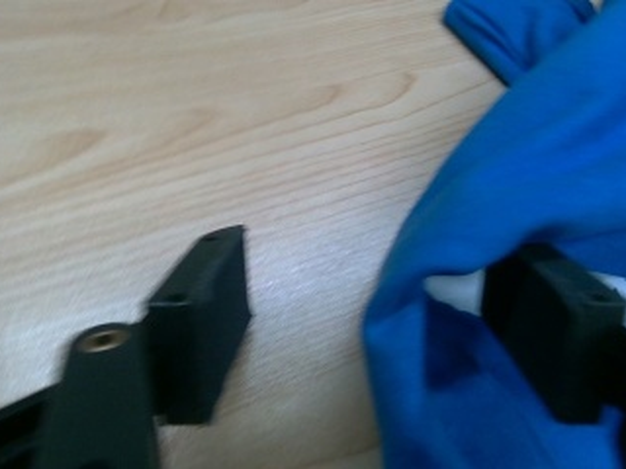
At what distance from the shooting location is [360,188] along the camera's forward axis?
0.452ft

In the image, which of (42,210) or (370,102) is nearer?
(42,210)

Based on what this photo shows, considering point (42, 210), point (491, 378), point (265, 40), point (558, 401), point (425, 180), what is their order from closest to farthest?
1. point (558, 401)
2. point (491, 378)
3. point (42, 210)
4. point (425, 180)
5. point (265, 40)

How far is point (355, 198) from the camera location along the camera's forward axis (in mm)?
135

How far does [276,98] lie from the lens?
0.153 meters

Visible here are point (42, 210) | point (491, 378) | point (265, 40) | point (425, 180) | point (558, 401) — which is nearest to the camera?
point (558, 401)

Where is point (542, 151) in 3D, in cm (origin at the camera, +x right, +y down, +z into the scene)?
(7.3, -2.6, 13.1)

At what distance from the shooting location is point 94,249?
11.4 centimetres

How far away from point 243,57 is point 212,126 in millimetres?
37

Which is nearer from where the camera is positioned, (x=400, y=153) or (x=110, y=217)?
(x=110, y=217)

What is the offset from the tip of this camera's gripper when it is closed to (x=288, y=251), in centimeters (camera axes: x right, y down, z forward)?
(-2.0, -0.3, 0.9)

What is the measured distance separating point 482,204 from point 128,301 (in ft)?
0.290

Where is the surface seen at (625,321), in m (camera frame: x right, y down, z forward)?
(0.049, 0.014, 0.064)

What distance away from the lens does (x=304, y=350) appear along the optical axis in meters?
0.108

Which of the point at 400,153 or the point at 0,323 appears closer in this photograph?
the point at 0,323

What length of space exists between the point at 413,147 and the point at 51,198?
115mm

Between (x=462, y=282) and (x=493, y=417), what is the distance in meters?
0.030

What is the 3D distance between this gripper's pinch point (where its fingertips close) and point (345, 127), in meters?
0.059

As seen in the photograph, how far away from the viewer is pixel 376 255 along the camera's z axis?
0.126m

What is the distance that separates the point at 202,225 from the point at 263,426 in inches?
2.23

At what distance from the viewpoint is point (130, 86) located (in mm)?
146

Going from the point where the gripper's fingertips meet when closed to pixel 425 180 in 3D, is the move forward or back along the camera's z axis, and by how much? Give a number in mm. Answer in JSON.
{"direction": "forward", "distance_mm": 30}

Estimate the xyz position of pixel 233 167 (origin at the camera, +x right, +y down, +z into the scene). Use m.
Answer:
(-0.025, -0.021, 0.134)

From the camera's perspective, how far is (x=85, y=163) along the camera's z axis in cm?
12.7

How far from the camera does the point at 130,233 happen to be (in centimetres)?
11.8

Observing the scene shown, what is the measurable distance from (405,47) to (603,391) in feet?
0.511

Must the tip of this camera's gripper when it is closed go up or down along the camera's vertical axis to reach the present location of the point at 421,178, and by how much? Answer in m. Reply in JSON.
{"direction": "up", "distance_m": 0.027}
